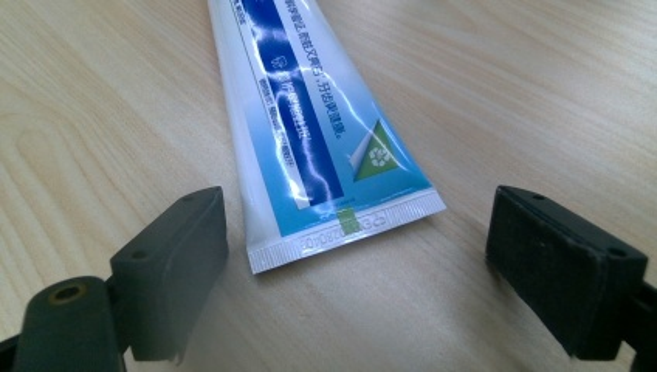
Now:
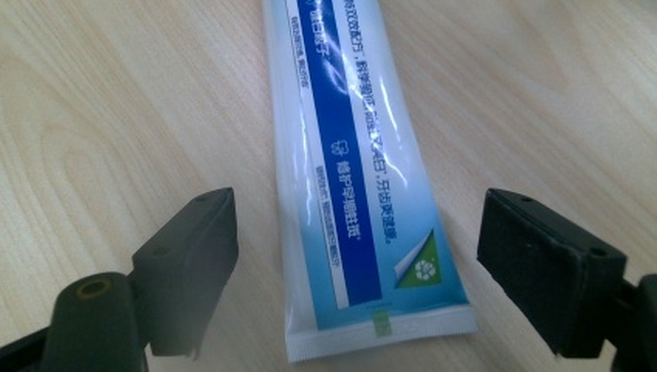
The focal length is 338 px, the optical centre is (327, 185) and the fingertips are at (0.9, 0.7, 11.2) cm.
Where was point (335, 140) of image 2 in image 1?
[274, 57]
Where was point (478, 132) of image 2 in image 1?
[410, 66]
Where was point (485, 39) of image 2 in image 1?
[401, 7]
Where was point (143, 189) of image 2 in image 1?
[97, 151]
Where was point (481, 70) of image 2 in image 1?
[402, 26]
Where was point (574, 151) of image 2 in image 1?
[498, 69]
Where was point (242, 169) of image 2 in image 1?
[196, 121]
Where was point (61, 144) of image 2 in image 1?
[15, 127]
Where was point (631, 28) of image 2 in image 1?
out of view
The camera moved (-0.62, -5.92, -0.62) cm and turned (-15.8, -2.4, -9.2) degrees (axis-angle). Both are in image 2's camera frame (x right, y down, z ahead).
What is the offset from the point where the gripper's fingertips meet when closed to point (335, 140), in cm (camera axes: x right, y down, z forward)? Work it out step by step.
Same point in image 1: (274, 57)
Lens distortion: small
Corrected for the turn = (274, 57) rotated by (15.8, 2.4, 9.2) degrees = (314, -71)
Disparity in y = -71 - 140 = -211 px
Pixels from centre = -71 - 185 = -256 px
Depth = (focal length * move down - pixels from centre * move ahead) / disparity = (338 * (-5.92) - (-256) * (-0.62)) / (-211) = (-2000.96 - 158.72) / (-211) = -2159.68 / (-211) = 10.2 cm
Right of the camera = (x - centre x) * depth / focal length = (335 - 327) * 10.2 / 338 = 0.2 cm
Down from the camera = (y - centre y) * depth / focal length = (140 - 185) * 10.2 / 338 = -1.4 cm
From the fingertips = (right, down, depth) - fingertips = (0.2, -1.4, 10.2) - (0.9, 0.7, 11.2) = (-0.7, -2.1, -1.0) cm
Between the fingers? no
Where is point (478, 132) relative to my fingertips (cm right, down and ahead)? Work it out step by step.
Same point in image 1: (410, 66)
Lens distortion: small
Corrected for the turn = (410, 66) rotated by (15.8, 2.4, 9.2) degrees = (468, -36)
Disparity in y = -36 - 132 = -168 px
Pixels from centre = -36 - 185 = -221 px
Depth = (focal length * move down - pixels from centre * move ahead) / disparity = (338 * (-5.92) - (-221) * (-0.62)) / (-168) = (-2000.96 - 137.02) / (-168) = -2137.98 / (-168) = 12.7 cm
Right of the camera = (x - centre x) * depth / focal length = (478 - 327) * 12.7 / 338 = 5.7 cm
Down from the camera = (y - centre y) * depth / focal length = (132 - 185) * 12.7 / 338 = -2.0 cm
From the fingertips = (right, down, depth) - fingertips = (5.7, -2.0, 12.7) - (0.9, 0.7, 11.2) = (4.8, -2.7, 1.5) cm
Between the fingers? no
